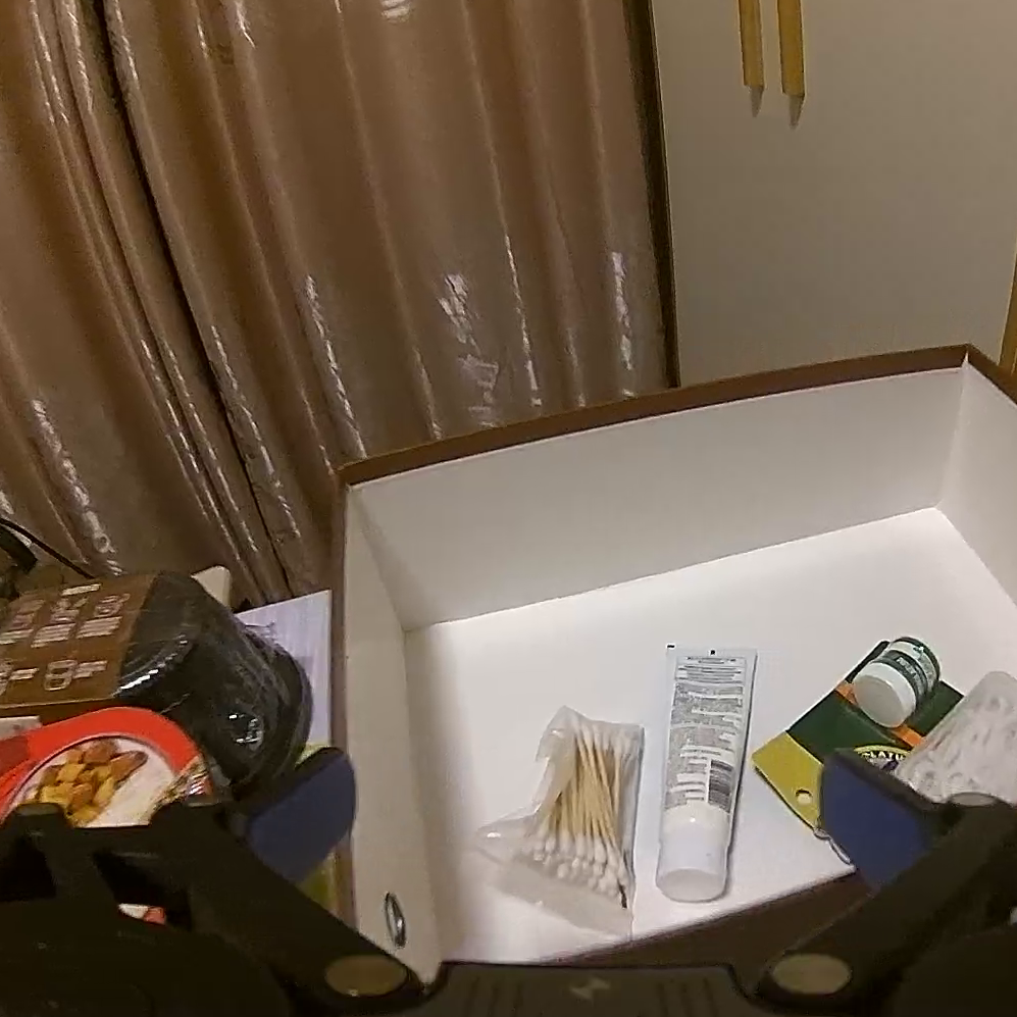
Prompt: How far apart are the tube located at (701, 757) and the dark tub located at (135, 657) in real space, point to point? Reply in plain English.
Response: Looks like 25.8 cm.

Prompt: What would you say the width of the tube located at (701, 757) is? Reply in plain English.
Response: Around 3.3 cm, I'd say.

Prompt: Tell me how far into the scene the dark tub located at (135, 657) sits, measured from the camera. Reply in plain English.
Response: It's 29.9 cm away.

